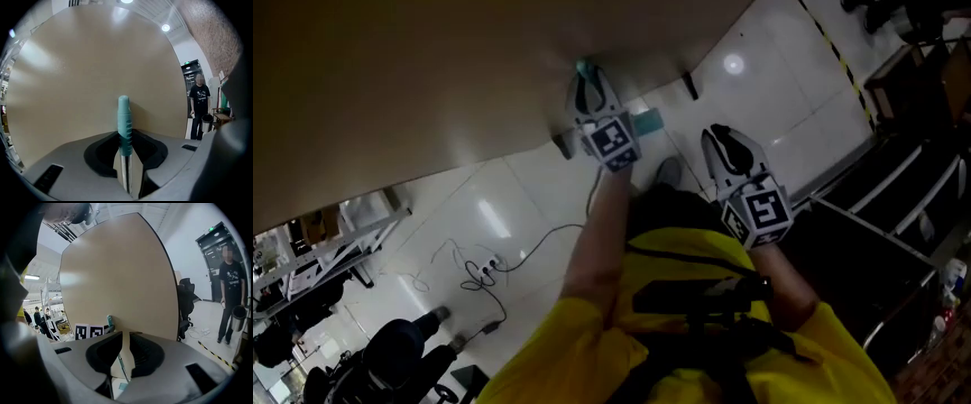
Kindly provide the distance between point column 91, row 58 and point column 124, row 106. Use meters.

approx. 0.116 m

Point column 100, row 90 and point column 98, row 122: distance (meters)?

approx. 0.057 m

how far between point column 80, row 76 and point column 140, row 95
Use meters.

approx. 0.119 m

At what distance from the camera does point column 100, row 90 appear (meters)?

approx. 0.099 m

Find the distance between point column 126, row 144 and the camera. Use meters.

approx. 0.088 m

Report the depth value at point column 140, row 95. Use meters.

approx. 0.118 m

